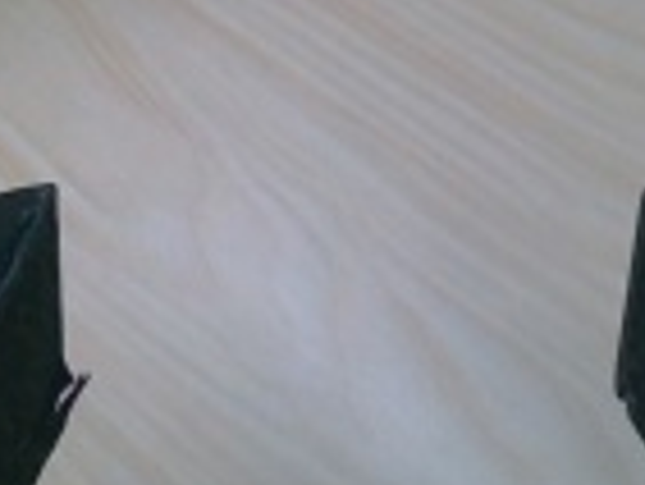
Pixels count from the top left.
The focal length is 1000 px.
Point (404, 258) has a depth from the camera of 210 millimeters.
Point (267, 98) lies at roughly 239 millimeters from the camera.
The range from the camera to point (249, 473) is 183 millimeters.
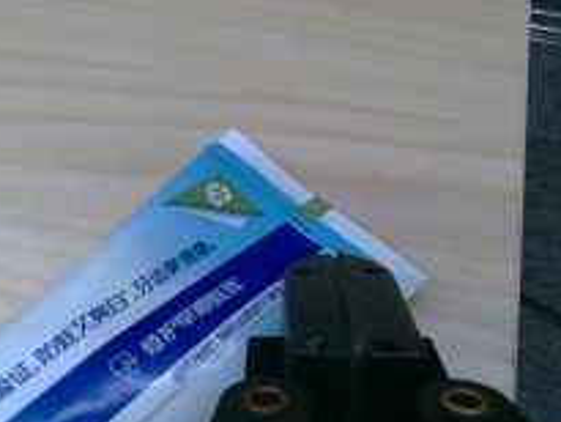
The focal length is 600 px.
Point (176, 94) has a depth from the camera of 157 millimeters.
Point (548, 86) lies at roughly 964 millimeters from the camera.
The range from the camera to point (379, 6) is 173 millimeters.
